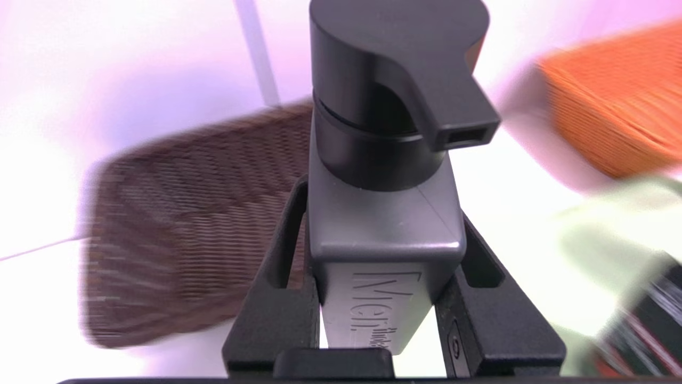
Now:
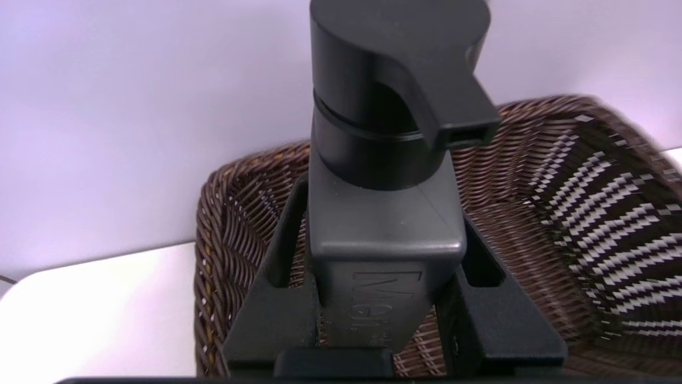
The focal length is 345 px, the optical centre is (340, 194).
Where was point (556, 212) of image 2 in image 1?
hidden
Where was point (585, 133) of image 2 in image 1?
hidden
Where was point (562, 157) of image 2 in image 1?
hidden
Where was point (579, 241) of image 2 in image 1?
hidden
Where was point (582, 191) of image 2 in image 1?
hidden
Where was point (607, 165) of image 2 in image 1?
hidden
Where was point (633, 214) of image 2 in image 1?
hidden
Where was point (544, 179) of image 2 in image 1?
hidden
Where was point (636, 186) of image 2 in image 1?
hidden
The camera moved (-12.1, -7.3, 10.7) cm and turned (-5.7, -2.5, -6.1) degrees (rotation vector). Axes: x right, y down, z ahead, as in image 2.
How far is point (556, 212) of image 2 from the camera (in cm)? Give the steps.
Match in image 1: hidden, so can't triangulate
Depth ≈ 28.8 cm
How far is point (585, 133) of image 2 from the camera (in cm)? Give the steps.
Match in image 1: hidden, so can't triangulate
Depth ≈ 25.3 cm
